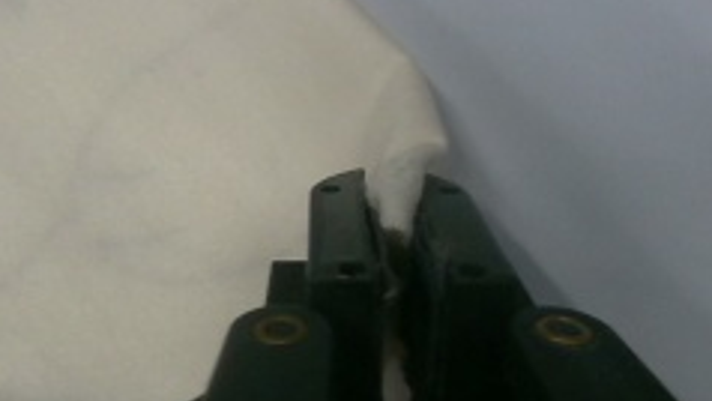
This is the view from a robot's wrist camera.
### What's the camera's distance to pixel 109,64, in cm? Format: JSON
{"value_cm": 13.0}

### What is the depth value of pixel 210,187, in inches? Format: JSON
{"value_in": 4.7}

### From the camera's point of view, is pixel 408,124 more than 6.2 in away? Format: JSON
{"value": false}

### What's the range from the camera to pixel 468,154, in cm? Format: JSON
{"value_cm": 11.5}

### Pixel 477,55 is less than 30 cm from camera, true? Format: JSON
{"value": true}

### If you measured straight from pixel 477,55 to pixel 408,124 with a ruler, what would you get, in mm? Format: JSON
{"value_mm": 37}

